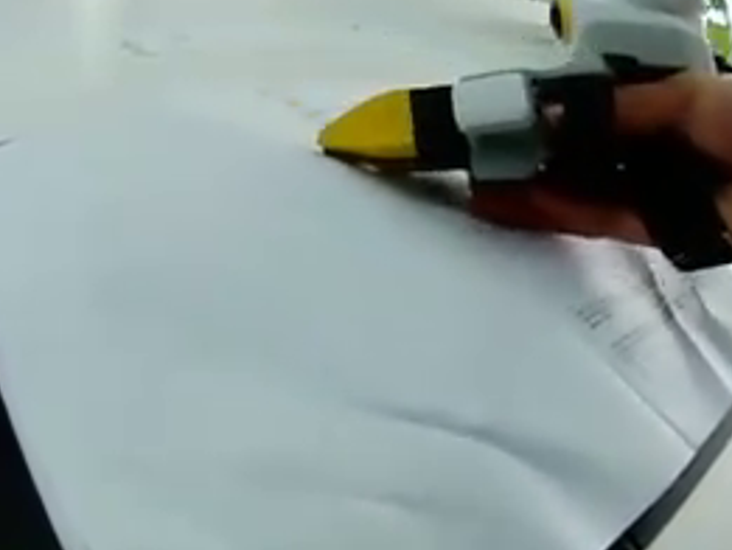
Is the point at [626, 531] out past 100 millimetres from the camera? Write 1 for yes and 0 for no. 1
Is the point at [444, 116] farther from the camera than the blank page at pixel [287, 399]? Write 1 for yes and 0 for no. 1
how far between the point at [192, 155] and the blank page at pixel [287, 399]
Reply in plain English. Looks like 153 millimetres.
Tell me how far into the scene the point at [307, 290] sits, measured from the camera. Reply in plain English. That's 206 millimetres.
Where along the depth axis is the point at [562, 116], counting from the camera? Reply in plain English. Approximately 222 millimetres.
Need depth of the point at [192, 155] from the camera. Reply in plain English. Its depth is about 271 millimetres.
Say the depth of the point at [601, 335]. Reply in plain English. Maybe 224 millimetres.
